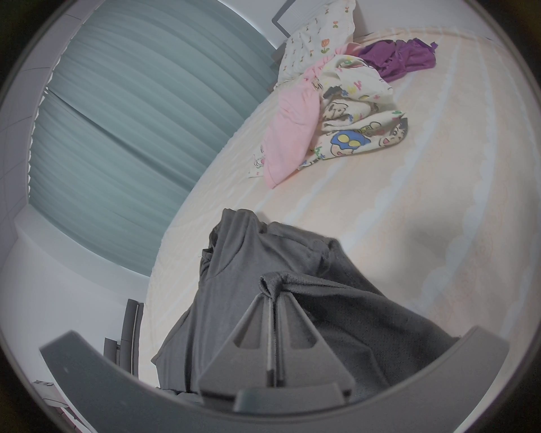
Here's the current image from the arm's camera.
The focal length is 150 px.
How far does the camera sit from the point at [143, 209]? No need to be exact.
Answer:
133 cm
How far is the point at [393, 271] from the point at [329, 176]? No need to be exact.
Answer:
13 cm
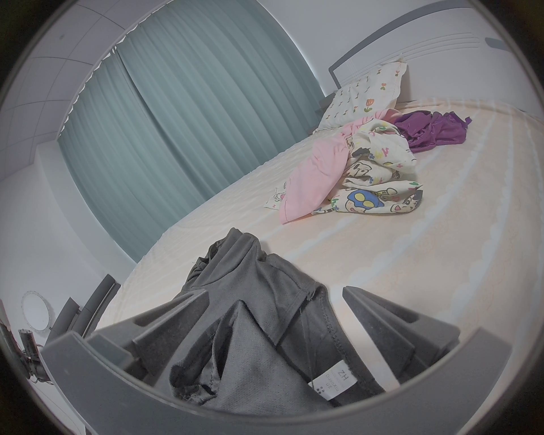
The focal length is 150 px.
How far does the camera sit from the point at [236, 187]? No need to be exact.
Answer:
89 cm
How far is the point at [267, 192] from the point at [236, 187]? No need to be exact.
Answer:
49 cm
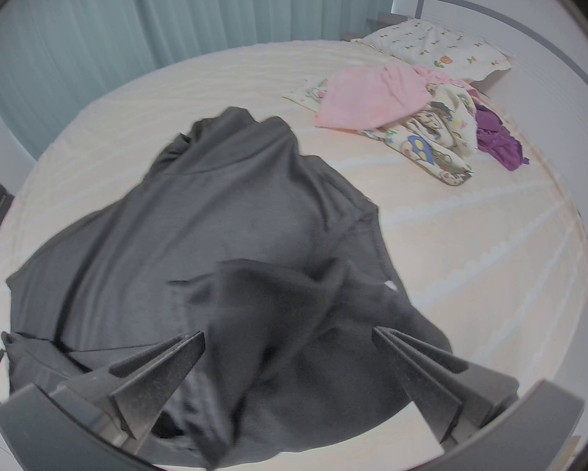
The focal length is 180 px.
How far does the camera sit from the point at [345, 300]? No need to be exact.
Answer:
13 cm
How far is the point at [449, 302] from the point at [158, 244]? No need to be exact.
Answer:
26 cm
